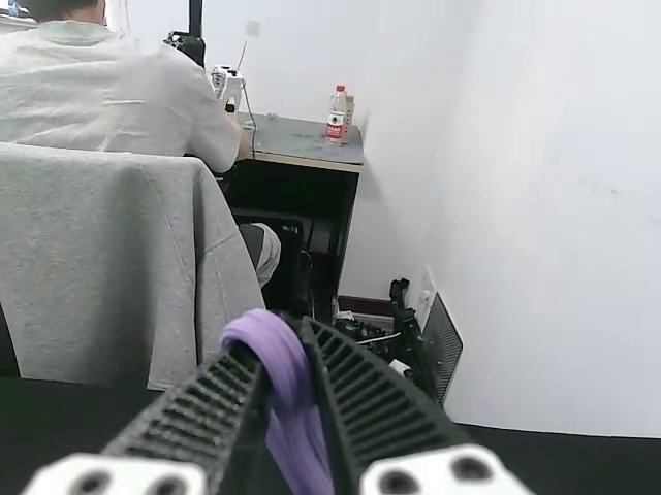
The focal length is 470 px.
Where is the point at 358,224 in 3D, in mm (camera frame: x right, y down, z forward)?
(143, -72, 1867)

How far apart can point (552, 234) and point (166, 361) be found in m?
0.710

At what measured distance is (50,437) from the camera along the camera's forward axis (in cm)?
47.0

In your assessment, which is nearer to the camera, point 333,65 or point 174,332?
point 174,332

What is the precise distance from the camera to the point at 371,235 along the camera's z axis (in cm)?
187.9

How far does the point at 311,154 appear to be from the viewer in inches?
63.79

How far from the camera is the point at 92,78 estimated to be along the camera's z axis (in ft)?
2.649

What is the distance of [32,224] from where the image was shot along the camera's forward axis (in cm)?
60.5

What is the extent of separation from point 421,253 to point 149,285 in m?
1.281

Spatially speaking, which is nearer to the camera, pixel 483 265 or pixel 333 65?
pixel 483 265

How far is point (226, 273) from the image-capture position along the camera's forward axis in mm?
653

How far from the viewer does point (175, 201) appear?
617 mm

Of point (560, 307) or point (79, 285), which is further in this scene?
point (560, 307)

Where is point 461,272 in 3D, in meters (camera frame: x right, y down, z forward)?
(0.394, 0.087, 1.335)

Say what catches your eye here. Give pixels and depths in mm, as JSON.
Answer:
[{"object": "grey-covered chair", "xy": [115, 259], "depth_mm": 637}]

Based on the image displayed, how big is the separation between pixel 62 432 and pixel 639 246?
0.752 meters

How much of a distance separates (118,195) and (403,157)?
4.231 feet

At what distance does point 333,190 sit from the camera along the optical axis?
1.886 metres
